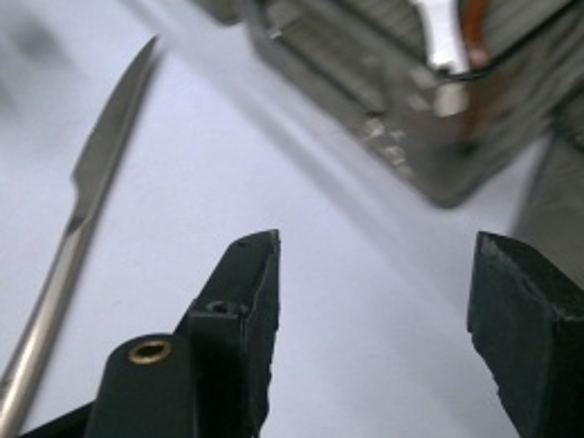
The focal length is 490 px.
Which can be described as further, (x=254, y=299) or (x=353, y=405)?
(x=353, y=405)

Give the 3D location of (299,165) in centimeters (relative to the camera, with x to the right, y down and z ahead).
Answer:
(0.4, -2.5, 22.9)

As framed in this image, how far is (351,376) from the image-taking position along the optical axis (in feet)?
0.58

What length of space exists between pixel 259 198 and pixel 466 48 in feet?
0.39

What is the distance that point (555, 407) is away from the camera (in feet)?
0.22

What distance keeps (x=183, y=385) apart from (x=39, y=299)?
0.613ft

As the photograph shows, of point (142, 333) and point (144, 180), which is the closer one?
point (142, 333)

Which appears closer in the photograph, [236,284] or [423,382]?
[236,284]

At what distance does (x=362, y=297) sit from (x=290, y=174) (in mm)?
70

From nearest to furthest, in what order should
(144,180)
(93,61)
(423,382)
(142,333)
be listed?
(423,382) → (142,333) → (144,180) → (93,61)

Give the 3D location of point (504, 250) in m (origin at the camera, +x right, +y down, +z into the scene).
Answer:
(0.038, 0.006, 0.085)

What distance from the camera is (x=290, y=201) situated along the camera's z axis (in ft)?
0.72

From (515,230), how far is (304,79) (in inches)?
4.71

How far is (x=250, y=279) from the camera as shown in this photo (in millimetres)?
80

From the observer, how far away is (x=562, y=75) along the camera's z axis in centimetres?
17.4

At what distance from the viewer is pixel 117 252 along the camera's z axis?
0.23m

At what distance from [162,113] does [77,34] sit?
4.03 inches

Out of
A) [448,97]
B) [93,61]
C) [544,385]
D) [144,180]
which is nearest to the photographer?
[544,385]

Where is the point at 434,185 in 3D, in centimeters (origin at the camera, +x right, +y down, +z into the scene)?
(5.7, -1.3, 19.3)

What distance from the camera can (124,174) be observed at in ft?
0.82

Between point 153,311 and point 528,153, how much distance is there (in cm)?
17.4

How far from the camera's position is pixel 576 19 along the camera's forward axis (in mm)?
147

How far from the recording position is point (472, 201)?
200 mm
